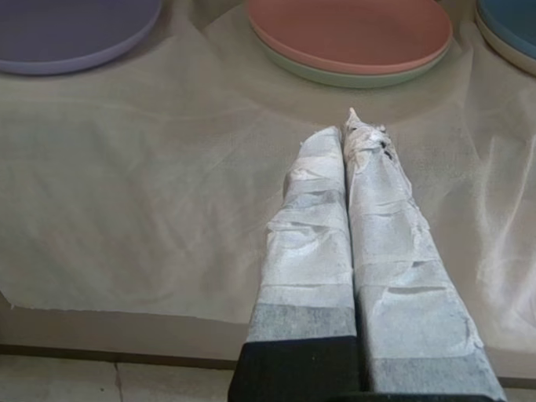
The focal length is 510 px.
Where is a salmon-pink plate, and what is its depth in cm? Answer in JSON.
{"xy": [342, 18], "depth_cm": 51.5}
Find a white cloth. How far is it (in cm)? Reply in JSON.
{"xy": [98, 173], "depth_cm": 43.5}
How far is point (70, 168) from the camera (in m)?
0.44
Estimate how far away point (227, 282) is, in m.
0.51
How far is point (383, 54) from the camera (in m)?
0.47
